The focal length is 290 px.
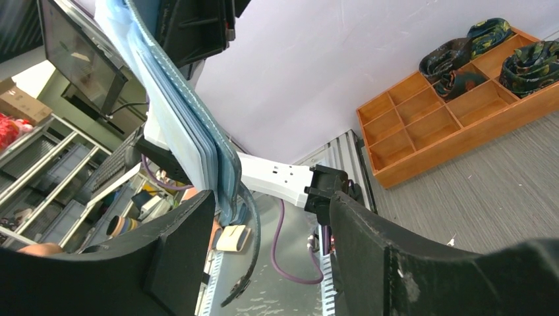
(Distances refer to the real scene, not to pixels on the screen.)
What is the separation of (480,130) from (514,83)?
0.086m

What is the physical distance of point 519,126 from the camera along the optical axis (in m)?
0.463

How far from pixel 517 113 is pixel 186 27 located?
1.690 ft

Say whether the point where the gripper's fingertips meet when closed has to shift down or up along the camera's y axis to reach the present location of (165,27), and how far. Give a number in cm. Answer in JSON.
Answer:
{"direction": "up", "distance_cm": 9.7}

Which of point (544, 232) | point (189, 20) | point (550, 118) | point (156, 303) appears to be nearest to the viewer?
point (156, 303)

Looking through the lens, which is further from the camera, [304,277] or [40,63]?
[40,63]

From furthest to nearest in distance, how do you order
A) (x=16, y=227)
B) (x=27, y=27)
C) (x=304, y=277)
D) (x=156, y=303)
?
(x=27, y=27), (x=16, y=227), (x=304, y=277), (x=156, y=303)

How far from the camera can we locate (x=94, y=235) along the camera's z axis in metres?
3.387

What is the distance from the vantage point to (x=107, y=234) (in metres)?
3.333

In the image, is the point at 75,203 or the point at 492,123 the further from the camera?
the point at 75,203

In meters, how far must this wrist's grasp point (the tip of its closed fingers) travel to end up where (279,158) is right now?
0.740

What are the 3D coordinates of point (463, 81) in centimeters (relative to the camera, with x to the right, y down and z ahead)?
(34.7, -14.7, 52.2)

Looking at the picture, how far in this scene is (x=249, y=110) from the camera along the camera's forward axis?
2.577ft

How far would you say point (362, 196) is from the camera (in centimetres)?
60.3

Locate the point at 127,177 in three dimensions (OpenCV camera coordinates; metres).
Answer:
(-0.341, 0.036, 0.652)

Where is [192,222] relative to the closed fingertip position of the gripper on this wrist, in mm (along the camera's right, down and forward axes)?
(-29, 6, -40)

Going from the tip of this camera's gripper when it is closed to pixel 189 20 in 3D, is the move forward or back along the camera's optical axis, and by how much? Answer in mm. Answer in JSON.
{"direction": "forward", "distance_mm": 46}

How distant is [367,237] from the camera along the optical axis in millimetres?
89

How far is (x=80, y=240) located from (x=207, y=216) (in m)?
3.997

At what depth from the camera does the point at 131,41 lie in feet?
0.395

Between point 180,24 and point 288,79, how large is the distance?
55.5 centimetres

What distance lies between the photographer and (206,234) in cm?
13.1

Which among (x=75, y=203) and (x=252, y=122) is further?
(x=75, y=203)

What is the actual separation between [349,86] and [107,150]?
4207 mm

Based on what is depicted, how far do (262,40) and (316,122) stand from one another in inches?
10.27

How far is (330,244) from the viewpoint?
1.921 feet

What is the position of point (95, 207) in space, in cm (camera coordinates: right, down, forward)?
(-232.4, 58.5, 363.8)
